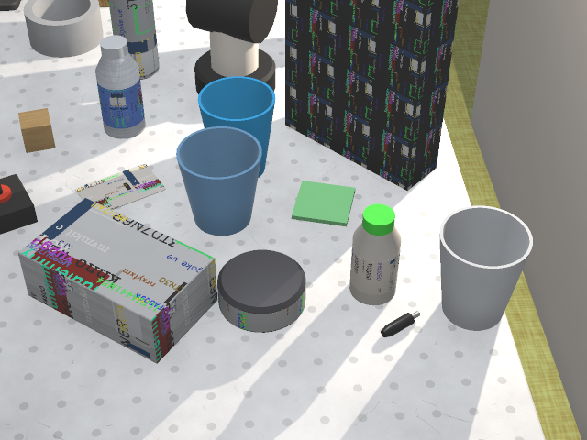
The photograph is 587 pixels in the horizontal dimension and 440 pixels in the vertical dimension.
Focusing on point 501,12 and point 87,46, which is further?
point 501,12

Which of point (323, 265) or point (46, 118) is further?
point (46, 118)

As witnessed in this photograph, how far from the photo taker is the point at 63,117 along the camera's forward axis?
1182 millimetres

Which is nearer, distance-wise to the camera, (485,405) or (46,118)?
(485,405)

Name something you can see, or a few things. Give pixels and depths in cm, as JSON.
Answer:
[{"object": "card", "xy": [122, 187], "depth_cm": 108.4}, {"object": "cup", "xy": [483, 245], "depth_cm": 94.1}]

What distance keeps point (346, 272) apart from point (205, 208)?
0.516ft

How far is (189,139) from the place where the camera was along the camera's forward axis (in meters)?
1.011

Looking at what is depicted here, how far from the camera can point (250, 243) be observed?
1.020 meters

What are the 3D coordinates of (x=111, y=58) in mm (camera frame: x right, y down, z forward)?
(-203, -180, 1088)

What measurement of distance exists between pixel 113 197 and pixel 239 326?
24.3 cm

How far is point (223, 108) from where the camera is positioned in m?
1.094

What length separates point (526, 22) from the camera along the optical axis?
1.986m

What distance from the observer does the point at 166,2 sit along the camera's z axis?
4.564 feet

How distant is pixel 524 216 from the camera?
2057 mm

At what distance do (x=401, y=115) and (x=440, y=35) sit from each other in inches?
3.87

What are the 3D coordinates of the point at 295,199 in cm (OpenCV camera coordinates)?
(0.3, -2.3, 107.3)

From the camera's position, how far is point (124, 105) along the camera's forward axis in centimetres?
112.1

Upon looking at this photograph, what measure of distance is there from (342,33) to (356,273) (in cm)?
26.3
